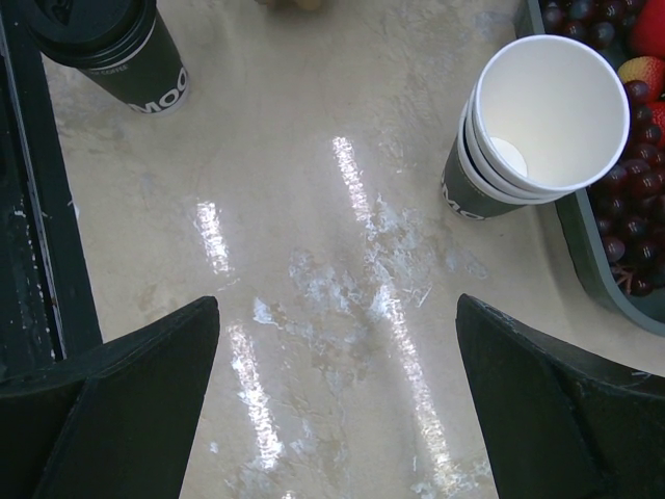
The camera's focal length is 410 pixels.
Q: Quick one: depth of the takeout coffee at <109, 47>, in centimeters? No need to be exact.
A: From the viewpoint of this photo, the takeout coffee at <109, 47> is 27cm away.
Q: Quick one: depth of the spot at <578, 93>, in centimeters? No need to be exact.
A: From the viewpoint of this photo, the spot at <578, 93> is 25cm away.
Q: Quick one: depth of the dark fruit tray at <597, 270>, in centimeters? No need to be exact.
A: From the viewpoint of this photo, the dark fruit tray at <597, 270> is 29cm away.
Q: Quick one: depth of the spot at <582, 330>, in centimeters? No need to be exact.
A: From the viewpoint of this photo, the spot at <582, 330> is 35cm away.
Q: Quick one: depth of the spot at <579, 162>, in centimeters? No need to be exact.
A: From the viewpoint of this photo, the spot at <579, 162> is 24cm away.
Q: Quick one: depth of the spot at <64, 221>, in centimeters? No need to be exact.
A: From the viewpoint of this photo, the spot at <64, 221> is 37cm away.
